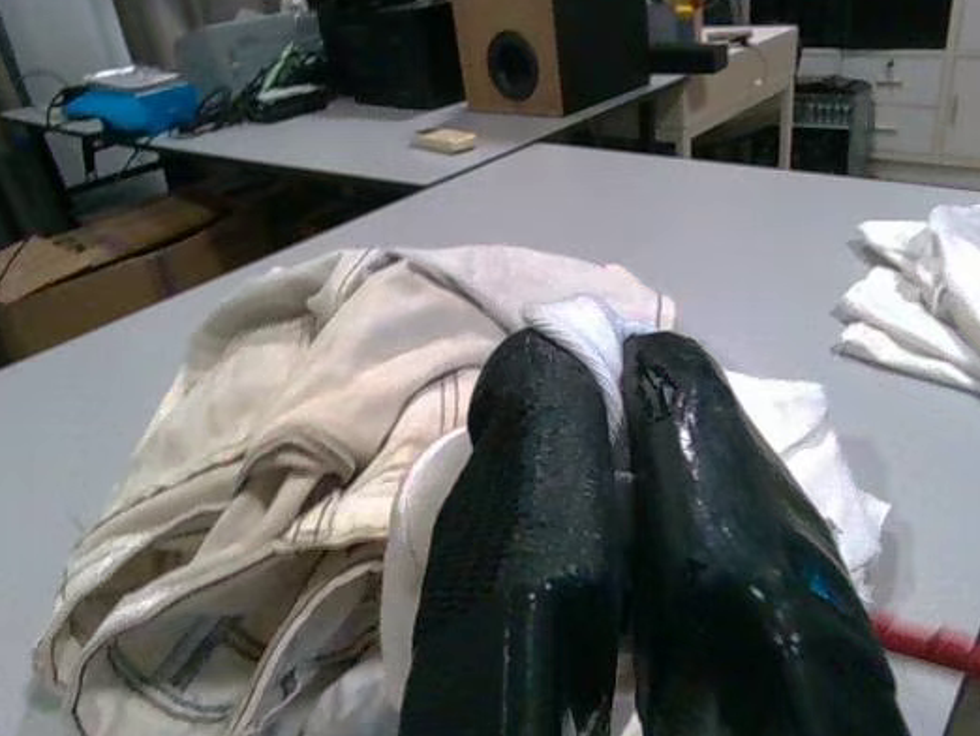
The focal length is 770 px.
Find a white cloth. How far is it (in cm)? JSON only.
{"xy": [218, 598], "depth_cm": 27.6}
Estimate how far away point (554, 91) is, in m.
1.186
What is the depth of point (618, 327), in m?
0.092
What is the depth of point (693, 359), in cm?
8.1
